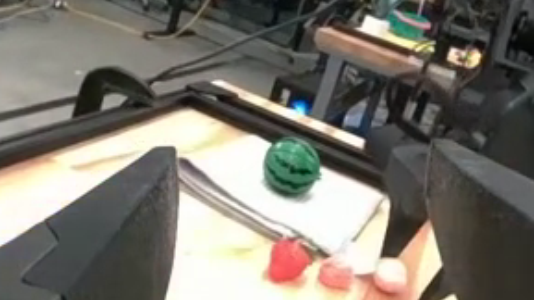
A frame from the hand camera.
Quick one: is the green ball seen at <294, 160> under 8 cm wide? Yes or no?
Yes
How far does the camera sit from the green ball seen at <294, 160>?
It's roughly 62.7 cm from the lens.
